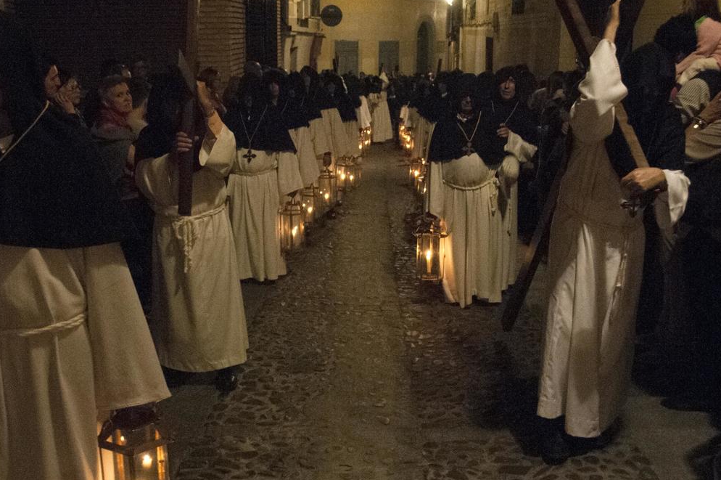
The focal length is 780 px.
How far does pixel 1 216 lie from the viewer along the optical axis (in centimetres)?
269

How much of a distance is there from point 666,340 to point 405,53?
35414 mm

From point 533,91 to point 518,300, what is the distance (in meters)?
4.45

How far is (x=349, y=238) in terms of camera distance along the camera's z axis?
10275 millimetres

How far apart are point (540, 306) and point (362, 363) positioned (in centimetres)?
213

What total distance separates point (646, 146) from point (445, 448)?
2.08 meters

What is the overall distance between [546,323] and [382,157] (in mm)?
14680

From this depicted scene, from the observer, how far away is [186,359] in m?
5.41

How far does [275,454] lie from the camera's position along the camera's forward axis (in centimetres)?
461

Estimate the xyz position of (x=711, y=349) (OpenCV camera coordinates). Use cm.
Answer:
(229, 72, 520)

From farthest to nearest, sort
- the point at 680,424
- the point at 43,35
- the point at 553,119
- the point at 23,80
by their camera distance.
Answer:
the point at 43,35
the point at 553,119
the point at 680,424
the point at 23,80

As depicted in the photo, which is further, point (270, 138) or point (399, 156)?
point (399, 156)

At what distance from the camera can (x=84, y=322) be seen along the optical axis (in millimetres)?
2903

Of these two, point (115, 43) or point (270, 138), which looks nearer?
point (270, 138)

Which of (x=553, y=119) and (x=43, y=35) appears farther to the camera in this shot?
(x=43, y=35)

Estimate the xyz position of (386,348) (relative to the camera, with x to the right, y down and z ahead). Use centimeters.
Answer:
(21, 88, 638)

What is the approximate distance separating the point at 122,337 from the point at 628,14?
2795 millimetres

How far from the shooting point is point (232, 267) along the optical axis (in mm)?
5449

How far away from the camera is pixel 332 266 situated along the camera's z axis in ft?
29.2

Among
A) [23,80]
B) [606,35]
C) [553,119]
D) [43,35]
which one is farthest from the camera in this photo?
[43,35]

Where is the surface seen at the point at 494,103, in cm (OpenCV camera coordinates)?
(123, -125, 724)

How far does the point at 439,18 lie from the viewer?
41.4m

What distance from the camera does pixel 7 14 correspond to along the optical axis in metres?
2.67
